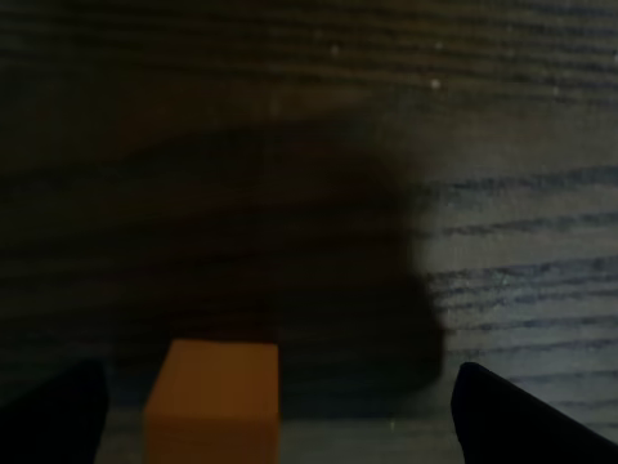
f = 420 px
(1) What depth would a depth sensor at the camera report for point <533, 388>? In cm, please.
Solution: 11.0 centimeters or so.
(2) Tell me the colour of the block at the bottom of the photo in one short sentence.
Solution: The block is orange.
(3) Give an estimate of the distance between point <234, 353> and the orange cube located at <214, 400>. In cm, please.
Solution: The distance is about 1.5 centimeters.
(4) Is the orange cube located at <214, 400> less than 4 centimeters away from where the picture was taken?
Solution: No
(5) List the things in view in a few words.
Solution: A block, gripper fingers, a wood-grain surface
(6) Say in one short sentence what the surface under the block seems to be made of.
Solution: It seems to be made of dark wood.
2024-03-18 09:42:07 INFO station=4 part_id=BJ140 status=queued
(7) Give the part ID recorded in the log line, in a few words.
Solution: BJ140
